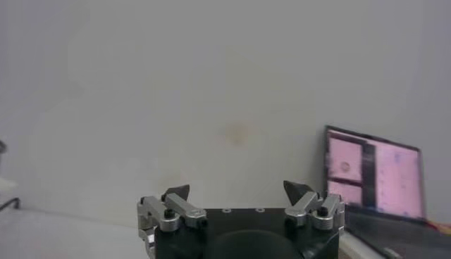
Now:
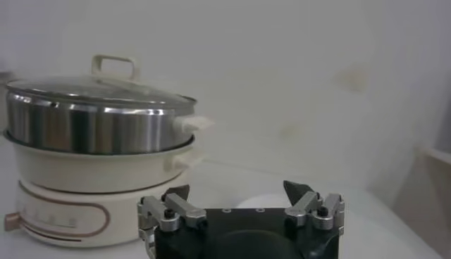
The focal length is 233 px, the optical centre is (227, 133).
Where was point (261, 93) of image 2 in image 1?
[137, 139]
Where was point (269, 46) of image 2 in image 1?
[149, 89]
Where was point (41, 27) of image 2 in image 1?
out of view
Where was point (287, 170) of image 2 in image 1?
hidden
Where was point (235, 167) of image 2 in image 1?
[99, 223]
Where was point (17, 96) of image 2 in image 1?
out of view
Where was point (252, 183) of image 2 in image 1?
[108, 247]
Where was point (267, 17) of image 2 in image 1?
[148, 61]
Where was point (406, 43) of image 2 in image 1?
[278, 103]
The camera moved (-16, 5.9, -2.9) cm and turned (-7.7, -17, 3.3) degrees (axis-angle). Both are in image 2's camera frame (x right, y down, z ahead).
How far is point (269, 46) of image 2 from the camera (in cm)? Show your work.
Match in image 1: (149, 89)
Lens distortion: small
Corrected for the turn = (149, 89) rotated by (7.7, 17, -3.3) degrees = (216, 61)
Disparity in x = 216 − 269 = -53 px
Pixels from centre = 216 − 227 = -11 px
Depth = (focal length × move right − pixels from centre × move ahead) / disparity = (233 × (-16) − (-11) × (-2.9)) / (-53) = (-3728 − 31.9) / (-53) = -3759.9 / (-53) = 70.9 cm
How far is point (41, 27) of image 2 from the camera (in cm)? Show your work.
Match in image 1: out of view, so can't triangulate
Estimated depth ≈ 78.7 cm
